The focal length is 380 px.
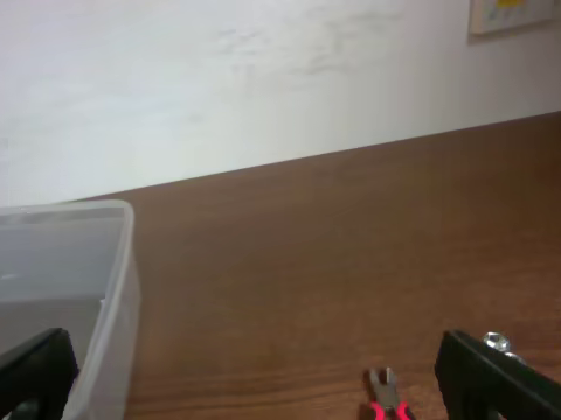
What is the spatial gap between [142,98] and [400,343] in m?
0.472

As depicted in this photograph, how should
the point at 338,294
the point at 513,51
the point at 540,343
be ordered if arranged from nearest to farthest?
the point at 540,343, the point at 338,294, the point at 513,51

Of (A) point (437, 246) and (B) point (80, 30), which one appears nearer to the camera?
(A) point (437, 246)

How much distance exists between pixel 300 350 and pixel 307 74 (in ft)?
1.297

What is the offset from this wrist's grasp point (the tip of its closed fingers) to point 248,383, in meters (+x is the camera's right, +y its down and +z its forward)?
(-0.016, 0.093, 0.182)

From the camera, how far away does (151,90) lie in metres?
0.542

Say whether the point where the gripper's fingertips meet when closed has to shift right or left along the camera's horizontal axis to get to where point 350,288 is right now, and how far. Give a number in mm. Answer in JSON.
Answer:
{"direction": "right", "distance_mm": 69}

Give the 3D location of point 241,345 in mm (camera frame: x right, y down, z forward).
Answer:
(-32, 111, 307)

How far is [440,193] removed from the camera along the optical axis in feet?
1.524

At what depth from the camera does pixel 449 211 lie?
429mm

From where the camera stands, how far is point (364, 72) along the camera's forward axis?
55.2 cm

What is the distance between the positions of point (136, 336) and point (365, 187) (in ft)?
1.072

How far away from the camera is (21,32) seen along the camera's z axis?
48.9cm

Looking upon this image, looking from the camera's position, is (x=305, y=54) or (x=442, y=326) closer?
(x=442, y=326)

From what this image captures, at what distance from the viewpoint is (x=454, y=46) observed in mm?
543

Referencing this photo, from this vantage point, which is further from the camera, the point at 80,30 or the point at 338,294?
the point at 80,30

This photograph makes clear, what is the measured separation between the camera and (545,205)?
1.354ft

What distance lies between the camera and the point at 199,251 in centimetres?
43.0

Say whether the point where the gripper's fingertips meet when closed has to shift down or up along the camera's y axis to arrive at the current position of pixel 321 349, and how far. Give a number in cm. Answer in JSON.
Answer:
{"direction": "down", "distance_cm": 7.3}

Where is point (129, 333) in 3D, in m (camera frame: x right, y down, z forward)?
(-0.131, 0.107, 0.318)

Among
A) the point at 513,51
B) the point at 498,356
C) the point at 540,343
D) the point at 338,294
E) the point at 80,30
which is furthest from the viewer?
the point at 513,51

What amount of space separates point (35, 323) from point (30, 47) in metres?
0.385

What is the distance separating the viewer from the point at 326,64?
54.2 cm

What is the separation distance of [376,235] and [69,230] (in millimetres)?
305

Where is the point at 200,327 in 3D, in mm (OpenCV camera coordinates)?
(-71, 104, 330)

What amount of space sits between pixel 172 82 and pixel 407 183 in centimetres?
35.5

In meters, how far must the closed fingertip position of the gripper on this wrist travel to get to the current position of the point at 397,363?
0.216
